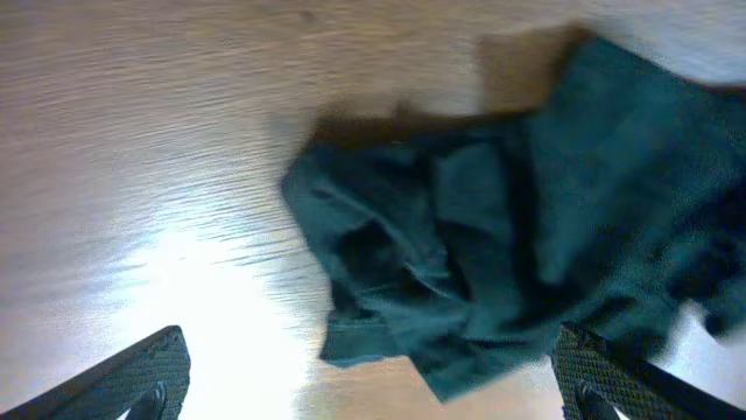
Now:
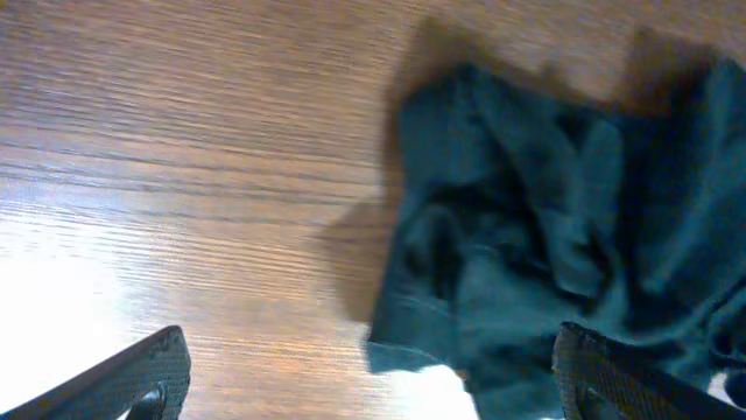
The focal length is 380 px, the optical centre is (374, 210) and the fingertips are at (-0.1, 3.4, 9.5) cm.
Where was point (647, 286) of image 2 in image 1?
[545, 278]
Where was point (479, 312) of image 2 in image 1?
[401, 321]
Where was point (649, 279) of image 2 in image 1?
[545, 271]
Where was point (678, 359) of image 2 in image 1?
[635, 310]
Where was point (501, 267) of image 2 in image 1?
[401, 291]
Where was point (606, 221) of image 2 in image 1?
[500, 227]
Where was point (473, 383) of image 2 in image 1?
[419, 367]
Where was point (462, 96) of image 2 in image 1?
[302, 182]
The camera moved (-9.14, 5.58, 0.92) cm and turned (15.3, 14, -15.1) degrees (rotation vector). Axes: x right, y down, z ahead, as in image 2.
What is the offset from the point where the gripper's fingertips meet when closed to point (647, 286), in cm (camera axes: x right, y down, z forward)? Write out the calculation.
Match in image 1: (545, 278)
Lens distortion: small
Corrected for the turn = (545, 278) rotated by (-15.3, -14, 15.1) degrees = (417, 414)
Disparity in x = 417 - 647 = -230 px
Pixels from centre = 417 - 374 = 43 px
Depth = (focal length * move right - pixels from centre * move ahead) / disparity = (380 * (-9.14) - 43 * 0.92) / (-230) = (-3473.2 - 39.56) / (-230) = -3512.76 / (-230) = 15.3 cm
Right of the camera = (x - centre x) * depth / focal length = (647 - 374) * 15.3 / 380 = 11.0 cm
Down from the camera = (y - centre y) * depth / focal length = (286 - 210) * 15.3 / 380 = 3.1 cm
From the fingertips = (right, down, depth) - fingertips = (11.0, 3.1, 15.3) - (-0.1, 3.4, 9.5) = (11.1, -0.3, 5.8) cm
Between the fingers? no
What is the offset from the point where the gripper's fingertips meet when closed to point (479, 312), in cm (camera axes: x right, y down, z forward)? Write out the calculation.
Match in image 1: (401, 321)
Lens distortion: small
Corrected for the turn = (401, 321) rotated by (-15.3, -14, 15.1) degrees = (256, 438)
Disparity in x = 256 - 479 = -223 px
Pixels from centre = 256 - 374 = -118 px
Depth = (focal length * move right - pixels from centre * move ahead) / disparity = (380 * (-9.14) - (-118) * 0.92) / (-223) = (-3473.2 - (-108.56)) / (-223) = -3364.64 / (-223) = 15.1 cm
Right of the camera = (x - centre x) * depth / focal length = (479 - 374) * 15.1 / 380 = 4.2 cm
Down from the camera = (y - centre y) * depth / focal length = (312 - 210) * 15.1 / 380 = 4.1 cm
From the fingertips = (right, down, depth) - fingertips = (4.2, 4.1, 15.1) - (-0.1, 3.4, 9.5) = (4.3, 0.7, 5.6) cm
Between the fingers? no
